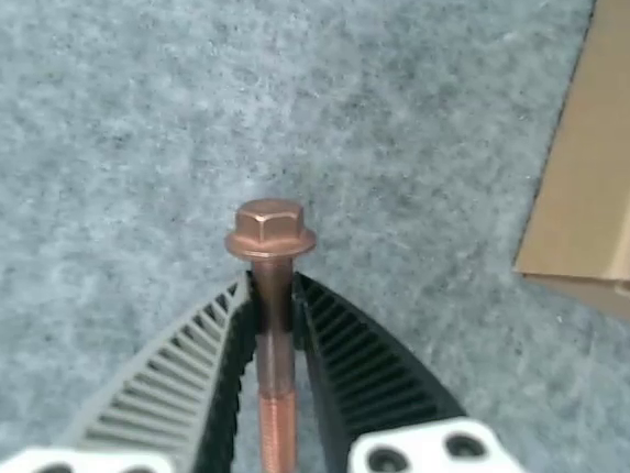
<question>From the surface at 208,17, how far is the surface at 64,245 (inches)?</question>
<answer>3.0</answer>
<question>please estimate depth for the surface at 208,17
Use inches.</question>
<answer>5.7</answer>
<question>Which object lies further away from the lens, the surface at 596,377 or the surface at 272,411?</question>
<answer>surface at 596,377</answer>
